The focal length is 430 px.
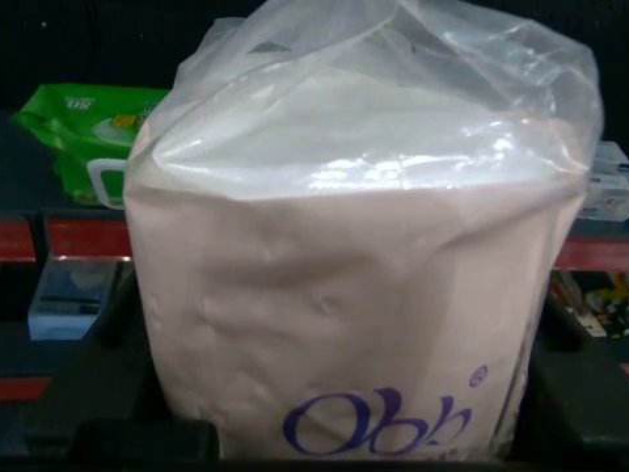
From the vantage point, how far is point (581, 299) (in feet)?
3.166

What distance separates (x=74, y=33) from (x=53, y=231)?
294 millimetres

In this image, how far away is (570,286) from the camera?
3.218 ft

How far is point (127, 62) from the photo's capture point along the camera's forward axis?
50.6cm

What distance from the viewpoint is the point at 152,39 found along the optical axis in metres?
0.527

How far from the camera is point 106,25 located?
0.511 meters

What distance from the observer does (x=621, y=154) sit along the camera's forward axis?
51.2 centimetres

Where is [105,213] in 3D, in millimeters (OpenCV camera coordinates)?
(-181, -20, 359)

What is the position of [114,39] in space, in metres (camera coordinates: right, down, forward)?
(-0.250, -0.245, 0.519)

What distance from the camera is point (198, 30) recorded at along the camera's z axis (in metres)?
0.530

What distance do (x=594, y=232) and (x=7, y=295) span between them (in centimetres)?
87.5

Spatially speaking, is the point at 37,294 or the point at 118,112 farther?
the point at 37,294

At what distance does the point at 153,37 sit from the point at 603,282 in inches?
41.09

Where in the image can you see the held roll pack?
(355, 262)

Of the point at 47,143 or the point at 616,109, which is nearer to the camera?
the point at 47,143

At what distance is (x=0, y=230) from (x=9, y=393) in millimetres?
466

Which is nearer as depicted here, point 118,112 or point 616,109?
point 118,112

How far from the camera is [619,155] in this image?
50.9 centimetres
